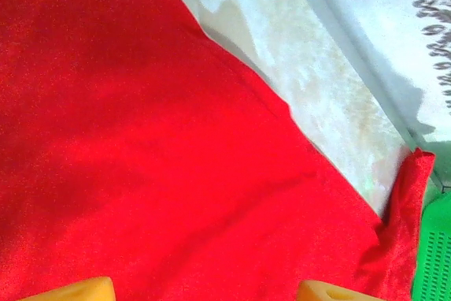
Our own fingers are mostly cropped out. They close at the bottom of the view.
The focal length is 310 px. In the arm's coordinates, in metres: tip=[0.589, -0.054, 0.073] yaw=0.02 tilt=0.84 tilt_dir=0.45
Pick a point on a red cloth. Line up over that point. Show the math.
Red cloth: pixel (126, 153)
Where the gripper would land: (121, 253)
Error right in the image ≈ 0.002 m
Error up in the image ≈ 0.041 m
Image right, in the arm's axes = (cos(yaw), sin(yaw)) = (cos(0.02), sin(0.02)) = (1.000, 0.020)
Image up, in the arm's axes = (-sin(yaw), cos(yaw)) = (-0.020, 1.000)
Move = error right × image right + error up × image up = 0.002 × (1.000, 0.020) + 0.041 × (-0.020, 1.000) = (0.001, 0.041) m
Target = tip + move = (0.589, -0.054) + (0.001, 0.041) = (0.590, -0.013) m
Length of the move = √(0.001² + 0.041²) = 0.041 m
Lined up before moving (within 0.02 m)? 0.041 ≥ 0.02, so no
